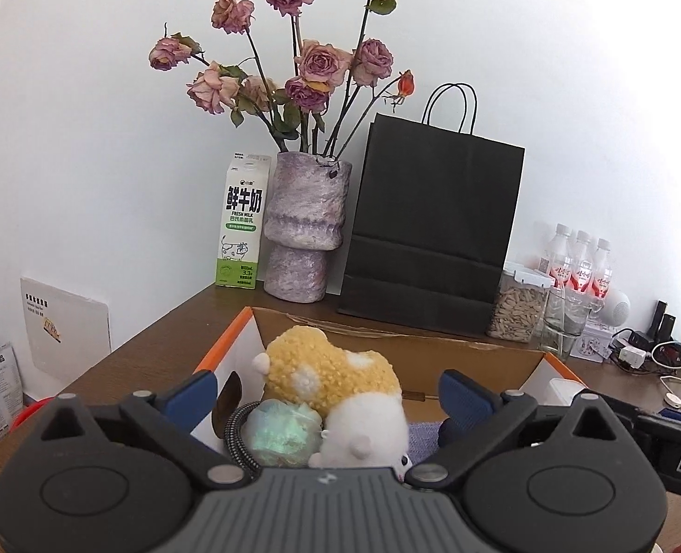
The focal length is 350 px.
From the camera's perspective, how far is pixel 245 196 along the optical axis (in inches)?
21.59

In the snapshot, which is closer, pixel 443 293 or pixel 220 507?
pixel 220 507

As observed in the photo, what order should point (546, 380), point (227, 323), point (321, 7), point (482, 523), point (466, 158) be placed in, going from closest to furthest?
point (482, 523) < point (546, 380) < point (227, 323) < point (466, 158) < point (321, 7)

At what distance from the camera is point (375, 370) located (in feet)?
0.770

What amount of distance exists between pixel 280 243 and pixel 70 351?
0.782 metres

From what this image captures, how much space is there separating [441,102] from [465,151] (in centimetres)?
13.5

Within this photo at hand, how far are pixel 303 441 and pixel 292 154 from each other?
427 mm

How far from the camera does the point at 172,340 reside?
14.44 inches

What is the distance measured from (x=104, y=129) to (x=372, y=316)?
73.8 cm

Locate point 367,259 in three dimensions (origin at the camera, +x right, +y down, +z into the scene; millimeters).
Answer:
(41, -27, 538)

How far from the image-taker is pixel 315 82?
15.78 inches

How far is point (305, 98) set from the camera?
0.421 m

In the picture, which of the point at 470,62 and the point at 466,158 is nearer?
the point at 466,158

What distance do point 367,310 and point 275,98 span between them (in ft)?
1.203

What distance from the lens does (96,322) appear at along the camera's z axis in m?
0.742

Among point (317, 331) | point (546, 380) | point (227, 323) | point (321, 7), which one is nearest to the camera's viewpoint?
point (317, 331)

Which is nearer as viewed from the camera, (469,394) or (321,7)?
(469,394)

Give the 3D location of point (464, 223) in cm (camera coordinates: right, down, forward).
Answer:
(19.4, -8.3, 51.5)

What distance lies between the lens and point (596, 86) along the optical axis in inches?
20.51

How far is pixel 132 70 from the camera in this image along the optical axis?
59.1 cm

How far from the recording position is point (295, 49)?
404mm

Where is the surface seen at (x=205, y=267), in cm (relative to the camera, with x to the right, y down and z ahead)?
(-27.7, -1.9, 68.1)

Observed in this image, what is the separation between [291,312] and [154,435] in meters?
0.466
